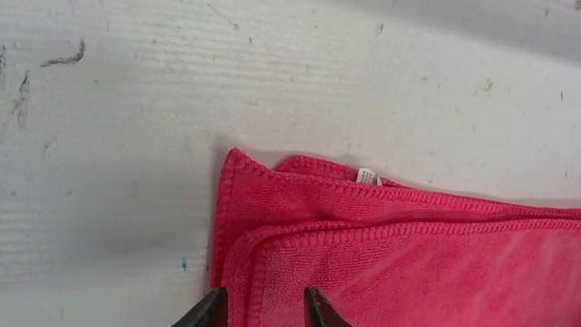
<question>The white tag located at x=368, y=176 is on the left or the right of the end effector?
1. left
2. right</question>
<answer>2</answer>
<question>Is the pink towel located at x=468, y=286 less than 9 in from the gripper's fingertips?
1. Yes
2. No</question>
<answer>1</answer>
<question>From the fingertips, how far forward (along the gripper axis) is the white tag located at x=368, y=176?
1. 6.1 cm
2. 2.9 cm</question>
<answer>1</answer>
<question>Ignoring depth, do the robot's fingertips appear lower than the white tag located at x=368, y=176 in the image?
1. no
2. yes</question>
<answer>2</answer>
